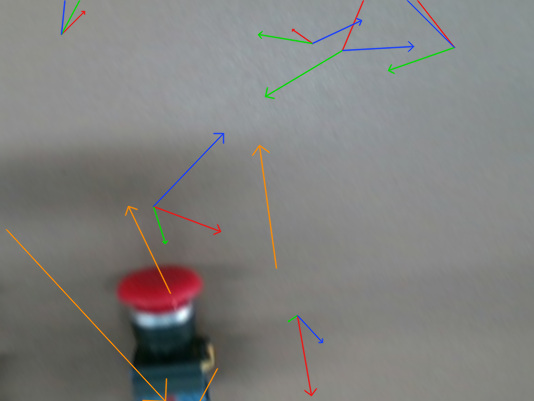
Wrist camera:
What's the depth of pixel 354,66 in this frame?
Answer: The photo places pixel 354,66 at a depth of 0.256 m.
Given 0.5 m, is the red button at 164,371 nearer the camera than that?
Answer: yes
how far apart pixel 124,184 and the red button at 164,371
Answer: A straight line from pixel 124,184 to the red button at 164,371 would be 0.089 m long.
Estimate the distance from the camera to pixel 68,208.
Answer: From the viewpoint of this photo, pixel 68,208 is 0.248 m away.
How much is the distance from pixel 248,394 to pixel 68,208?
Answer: distance from pixel 248,394 to pixel 68,208 is roughly 0.133 m
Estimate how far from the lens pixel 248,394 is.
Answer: The range from the camera to pixel 248,394 is 0.276 m.
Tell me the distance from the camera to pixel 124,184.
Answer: In camera coordinates, pixel 124,184 has a depth of 0.250 m.
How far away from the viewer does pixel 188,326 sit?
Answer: Pixel 188,326 sits 0.243 m from the camera.
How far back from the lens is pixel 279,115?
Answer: The camera's distance to pixel 279,115 comes out to 0.255 m.
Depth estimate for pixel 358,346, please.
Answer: From the lens, pixel 358,346 is about 0.279 m away.
